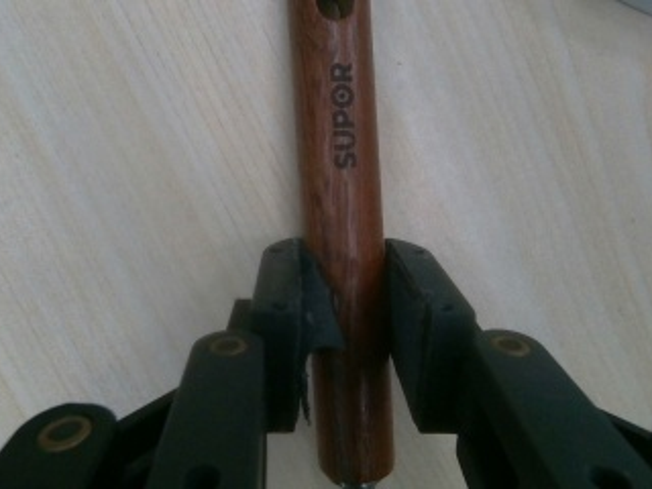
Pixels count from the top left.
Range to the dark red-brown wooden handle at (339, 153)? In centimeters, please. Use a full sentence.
Looking through the camera, the dark red-brown wooden handle at (339, 153) is about 8.5 centimeters away.
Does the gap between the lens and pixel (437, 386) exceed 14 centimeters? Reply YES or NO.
NO
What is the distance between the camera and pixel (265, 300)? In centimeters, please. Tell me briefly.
Pixel (265, 300) lies at roughly 7.2 centimeters from the camera.
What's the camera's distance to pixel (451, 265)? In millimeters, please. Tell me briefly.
The z-distance from the camera to pixel (451, 265) is 119 millimeters.
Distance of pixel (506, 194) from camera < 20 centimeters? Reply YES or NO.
YES
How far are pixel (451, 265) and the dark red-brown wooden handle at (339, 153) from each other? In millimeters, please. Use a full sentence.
The real-world distance between pixel (451, 265) and the dark red-brown wooden handle at (339, 153) is approximately 51 millimeters.
